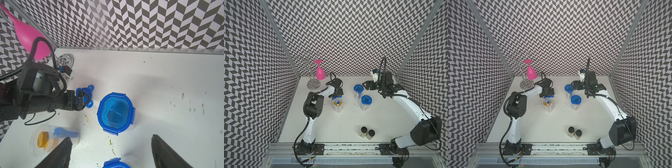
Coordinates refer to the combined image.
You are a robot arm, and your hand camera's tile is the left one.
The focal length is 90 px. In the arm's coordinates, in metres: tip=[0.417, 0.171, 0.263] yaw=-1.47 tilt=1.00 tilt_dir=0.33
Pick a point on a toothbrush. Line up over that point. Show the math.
Toothbrush: at (65, 133)
Going straight down, the gripper lands at: (131, 142)
Error right in the picture ≈ -0.205 m
Error up in the picture ≈ 0.023 m
Picture right, in the arm's axes = (cos(yaw), sin(yaw)) = (cos(-1.47), sin(-1.47)) = (0.101, -0.995)
Picture up, in the arm's axes = (-sin(yaw), cos(yaw)) = (0.995, 0.101)
Move = error right * picture right + error up * picture up = -0.205 * (0.101, -0.995) + 0.023 * (0.995, 0.101) = (0.002, 0.206) m
New position = tip + move = (0.417, 0.171) + (0.002, 0.206) = (0.419, 0.377) m
Distance to move = sqrt(0.002^2 + 0.206^2) = 0.206 m
Lined up before the move (within 0.02 m)? 0.206 >= 0.02, so no
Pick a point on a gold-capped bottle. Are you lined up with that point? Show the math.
Gold-capped bottle: at (43, 139)
Going straight down, the gripper lands at: (131, 142)
Error right in the picture ≈ -0.258 m
Error up in the picture ≈ 0.004 m
Picture right, in the arm's axes = (cos(yaw), sin(yaw)) = (cos(-1.47), sin(-1.47)) = (0.101, -0.995)
Picture up, in the arm's axes = (-sin(yaw), cos(yaw)) = (0.995, 0.101)
Move = error right * picture right + error up * picture up = -0.258 * (0.101, -0.995) + 0.004 * (0.995, 0.101) = (-0.022, 0.257) m
New position = tip + move = (0.417, 0.171) + (-0.022, 0.257) = (0.395, 0.428) m
Distance to move = sqrt((-0.022)^2 + 0.257^2) = 0.258 m
Lined up (within 0.02 m)? 0.258 >= 0.02, so no
